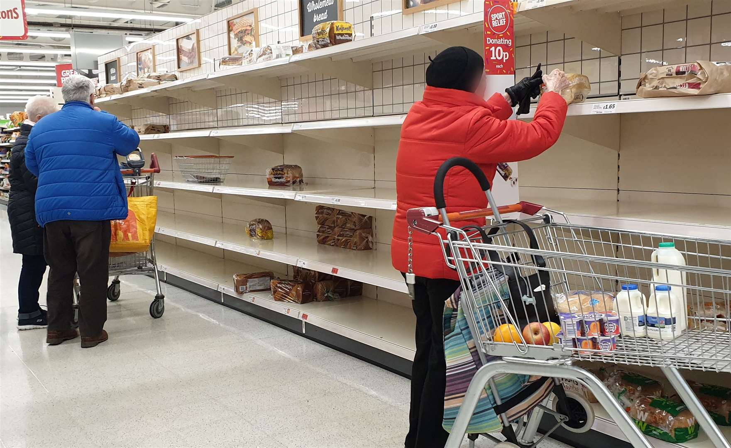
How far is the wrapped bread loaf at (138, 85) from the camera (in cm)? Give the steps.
Opposite edges: (121, 89), (159, 80)
True size ≈ 39.4 cm
Size in pixels = sqrt((159 - 121)^2 + (89 - 80)^2) = 39 px
Focal length ≈ 620 px
Distance = focal length * true size / size in pixels = 620 * 39.4 / 39 = 626.4 cm
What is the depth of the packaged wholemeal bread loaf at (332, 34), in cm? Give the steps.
Opposite edges: (312, 38), (353, 28)
True size ≈ 25.8 cm
Size in pixels = sqrt((353 - 312)^2 + (38 - 28)^2) = 42 px
Distance = focal length * true size / size in pixels = 620 * 25.8 / 42 = 380.9 cm
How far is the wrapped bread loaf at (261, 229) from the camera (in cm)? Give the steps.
Opposite edges: (245, 229), (272, 229)
True size ≈ 22.8 cm
Size in pixels = 272 - 245 = 27 px
Distance = focal length * true size / size in pixels = 620 * 22.8 / 27 = 523.6 cm
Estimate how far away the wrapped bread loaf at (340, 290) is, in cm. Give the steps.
Opposite edges: (312, 293), (362, 284)
True size ≈ 36.9 cm
Size in pixels = sqrt((362 - 312)^2 + (293 - 284)^2) = 51 px
Distance = focal length * true size / size in pixels = 620 * 36.9 / 51 = 448.6 cm
